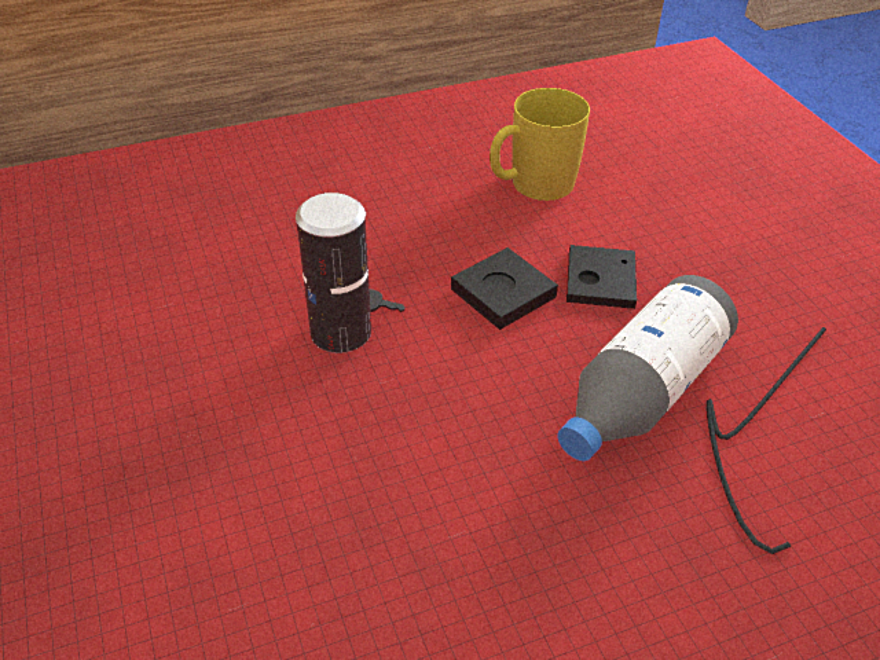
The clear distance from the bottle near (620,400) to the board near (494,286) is 8.7 centimetres.
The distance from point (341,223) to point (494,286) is 18.6 centimetres.
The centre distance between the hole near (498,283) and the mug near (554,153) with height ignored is 18.9 centimetres.
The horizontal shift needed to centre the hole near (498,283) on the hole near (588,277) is 8.5 centimetres.
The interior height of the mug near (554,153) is 8.7 centimetres.
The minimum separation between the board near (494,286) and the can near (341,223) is 8.7 centimetres.
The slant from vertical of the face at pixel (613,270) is 90°.
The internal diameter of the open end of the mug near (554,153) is 7.2 centimetres.
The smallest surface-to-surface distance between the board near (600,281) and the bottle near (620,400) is 2.8 centimetres.
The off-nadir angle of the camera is 45°.
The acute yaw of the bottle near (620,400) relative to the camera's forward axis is 39°.
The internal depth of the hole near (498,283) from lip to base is 0.3 centimetres.
